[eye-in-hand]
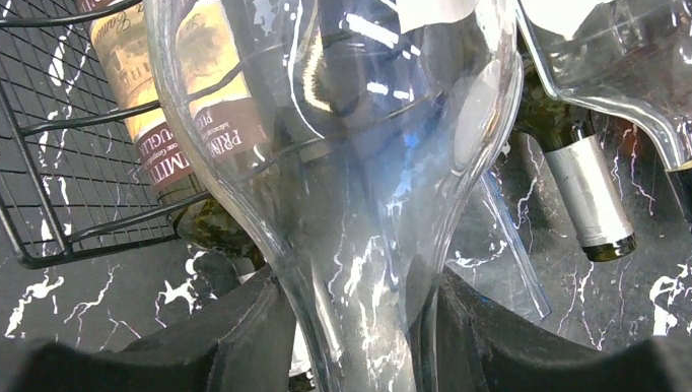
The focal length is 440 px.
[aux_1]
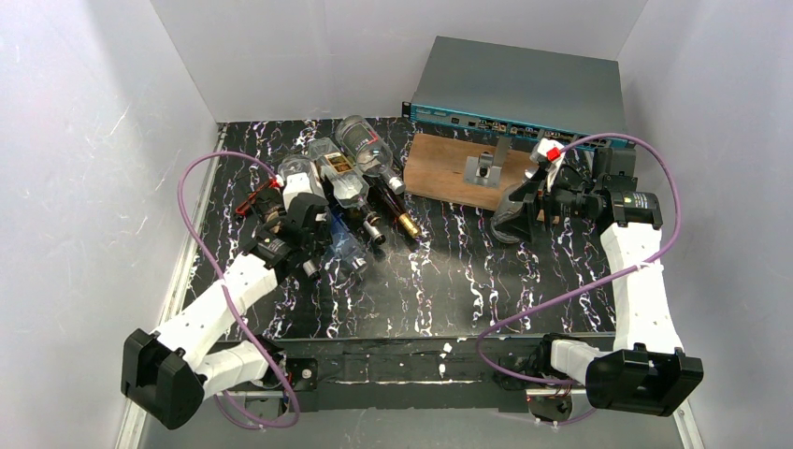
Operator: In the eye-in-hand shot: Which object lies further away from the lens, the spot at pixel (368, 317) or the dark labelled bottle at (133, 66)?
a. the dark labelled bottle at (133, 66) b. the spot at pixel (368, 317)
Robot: a
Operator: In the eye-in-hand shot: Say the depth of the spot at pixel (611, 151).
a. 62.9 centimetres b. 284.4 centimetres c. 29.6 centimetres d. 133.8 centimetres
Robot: c
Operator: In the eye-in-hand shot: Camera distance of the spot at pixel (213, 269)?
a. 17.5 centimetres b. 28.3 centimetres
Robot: b
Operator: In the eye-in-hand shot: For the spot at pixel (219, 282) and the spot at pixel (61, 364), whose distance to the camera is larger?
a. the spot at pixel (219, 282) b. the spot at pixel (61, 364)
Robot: a
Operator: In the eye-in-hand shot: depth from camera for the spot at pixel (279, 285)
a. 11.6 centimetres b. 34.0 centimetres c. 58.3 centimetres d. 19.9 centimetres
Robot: a
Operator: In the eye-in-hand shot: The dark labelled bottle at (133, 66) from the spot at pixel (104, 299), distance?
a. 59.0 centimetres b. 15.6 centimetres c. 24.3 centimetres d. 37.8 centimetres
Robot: b
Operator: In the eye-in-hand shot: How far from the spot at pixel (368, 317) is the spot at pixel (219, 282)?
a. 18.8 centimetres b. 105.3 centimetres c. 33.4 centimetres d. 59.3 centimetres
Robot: a
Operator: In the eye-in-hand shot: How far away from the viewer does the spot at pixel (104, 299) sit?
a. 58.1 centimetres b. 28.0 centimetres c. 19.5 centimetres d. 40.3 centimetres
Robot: b
